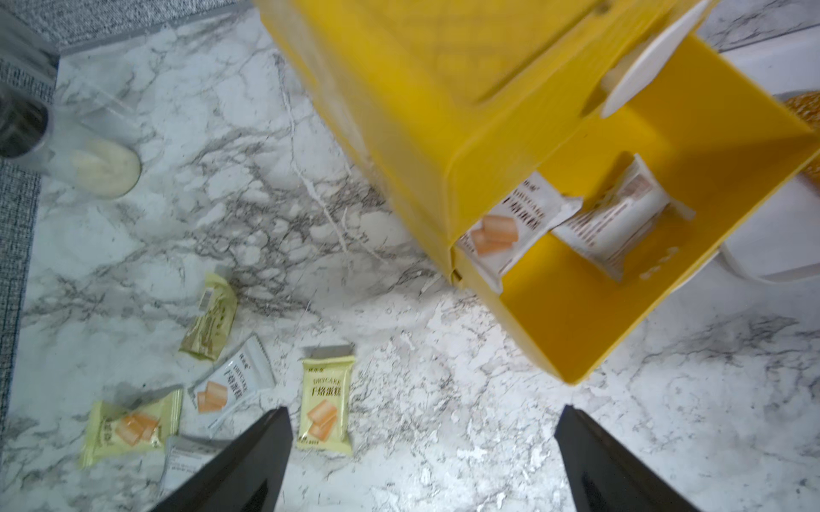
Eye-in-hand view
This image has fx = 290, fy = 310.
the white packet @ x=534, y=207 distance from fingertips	0.131 metres
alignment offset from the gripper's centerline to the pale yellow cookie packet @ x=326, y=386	Left 0.088 metres and down 0.133 metres
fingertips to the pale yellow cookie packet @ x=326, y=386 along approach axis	0.128 metres
